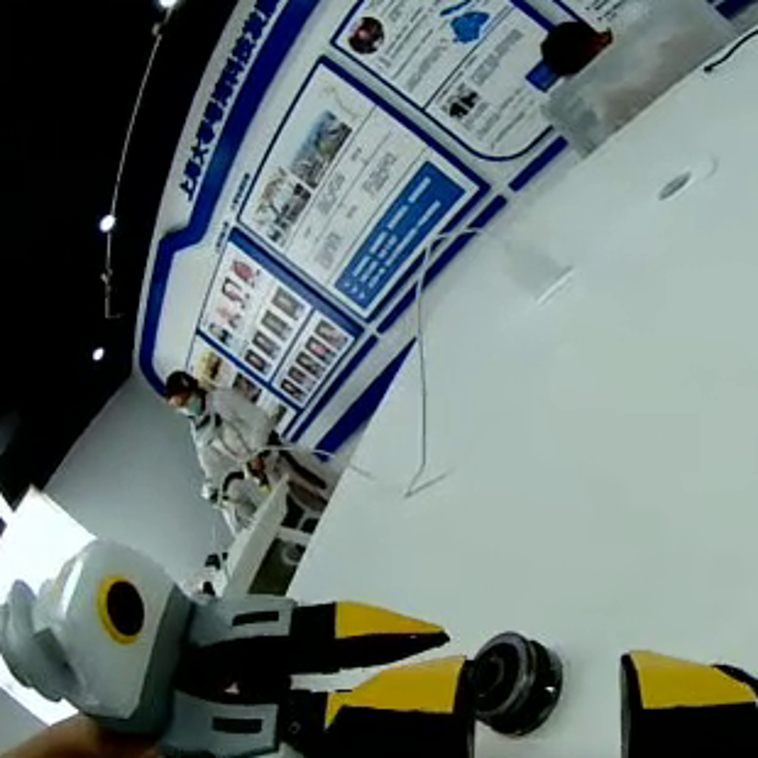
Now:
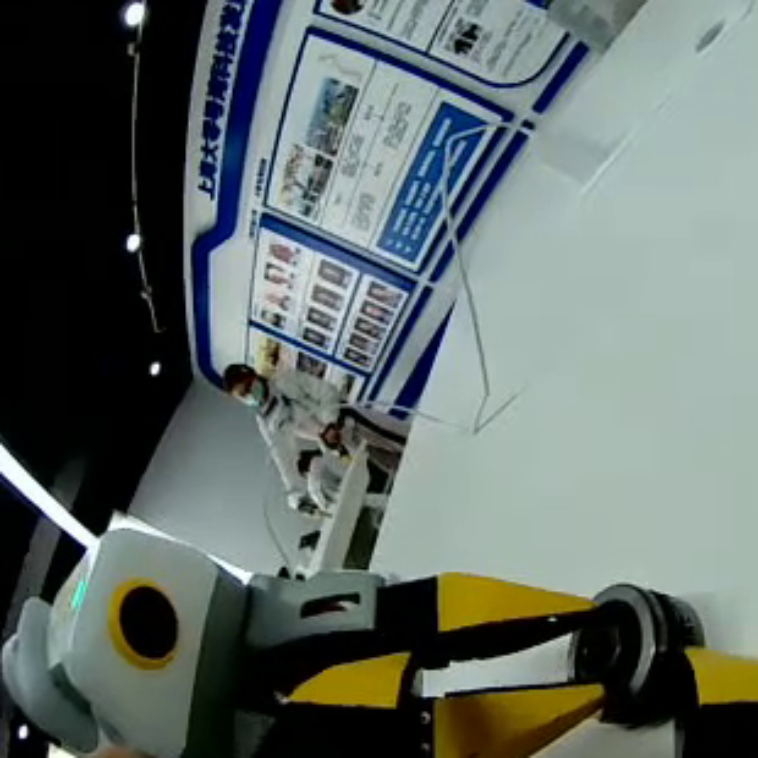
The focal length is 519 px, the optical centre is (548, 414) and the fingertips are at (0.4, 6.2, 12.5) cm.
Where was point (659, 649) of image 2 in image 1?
[528, 682]
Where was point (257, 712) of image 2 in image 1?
[190, 694]
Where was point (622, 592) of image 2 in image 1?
[510, 638]
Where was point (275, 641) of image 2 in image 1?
[211, 641]
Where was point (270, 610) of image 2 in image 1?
[208, 616]
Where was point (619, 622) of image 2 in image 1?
[505, 657]
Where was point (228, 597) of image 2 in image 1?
[178, 602]
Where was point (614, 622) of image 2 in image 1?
[502, 657]
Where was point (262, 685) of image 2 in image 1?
[200, 674]
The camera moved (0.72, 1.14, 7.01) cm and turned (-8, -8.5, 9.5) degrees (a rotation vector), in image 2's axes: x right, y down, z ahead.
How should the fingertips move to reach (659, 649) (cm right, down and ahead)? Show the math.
Same point in image 1: (528, 682)
Lens distortion: too large to triangulate
Depth by eye ≈ 12.0 cm
Right of the camera ≈ 2.8 cm
Down from the camera ≈ 6.0 cm
From the fingertips = (right, down, depth) - fingertips = (2.8, 6.0, 12.0) - (0.4, 6.2, 12.5) = (2.4, -0.2, -0.5) cm
Would closing now pinch that exact spot? maybe
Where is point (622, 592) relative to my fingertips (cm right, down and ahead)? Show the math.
Same point in image 1: (510, 638)
Lens distortion: too large to triangulate
Depth by eye ≈ 13.9 cm
Right of the camera ≈ 2.1 cm
Down from the camera ≈ 5.0 cm
From the fingertips = (right, down, depth) - fingertips = (2.1, 5.0, 13.9) - (0.4, 6.2, 12.5) = (1.7, -1.2, 1.4) cm
Would closing now pinch that exact spot? maybe
